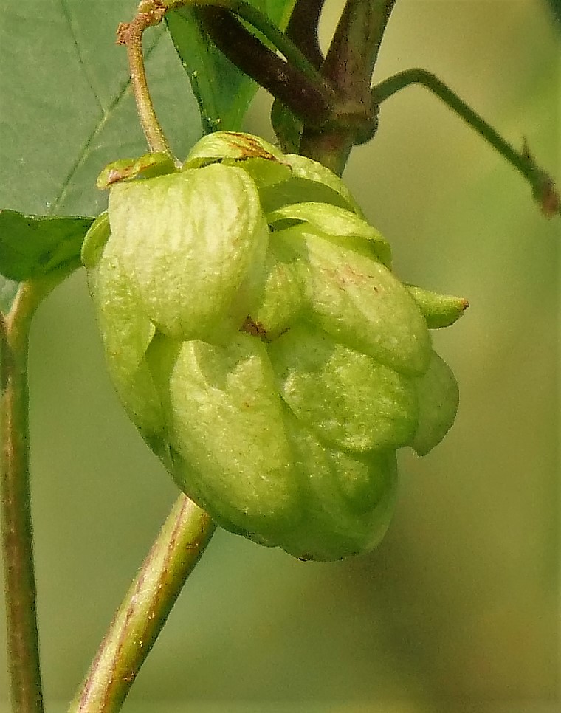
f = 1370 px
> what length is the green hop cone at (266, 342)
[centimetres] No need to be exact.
3 centimetres
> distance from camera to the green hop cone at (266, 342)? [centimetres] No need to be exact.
9 centimetres
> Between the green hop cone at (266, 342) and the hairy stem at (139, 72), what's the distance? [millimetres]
23 millimetres
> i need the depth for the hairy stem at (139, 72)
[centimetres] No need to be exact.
10 centimetres
